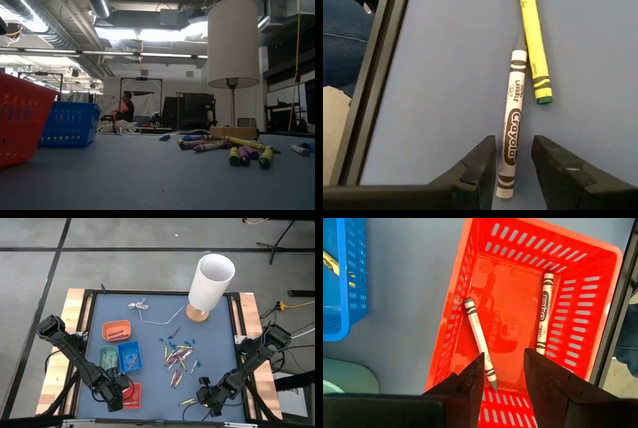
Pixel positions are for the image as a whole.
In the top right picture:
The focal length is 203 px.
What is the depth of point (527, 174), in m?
0.103
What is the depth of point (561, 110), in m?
0.102
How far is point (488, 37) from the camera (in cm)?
11.4
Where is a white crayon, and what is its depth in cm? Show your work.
Position in the image: (511, 140)
Endpoints: (504, 199), (520, 42)
Apparent size = √((520 - 504)² + (199 - 42)²) = 158 px
Physical size ≈ 8.0 cm
Depth = focal length · physical size / apparent size = 203 · 8.0 / 158 = 10.3 cm
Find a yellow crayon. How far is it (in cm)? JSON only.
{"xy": [533, 53], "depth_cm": 10.3}
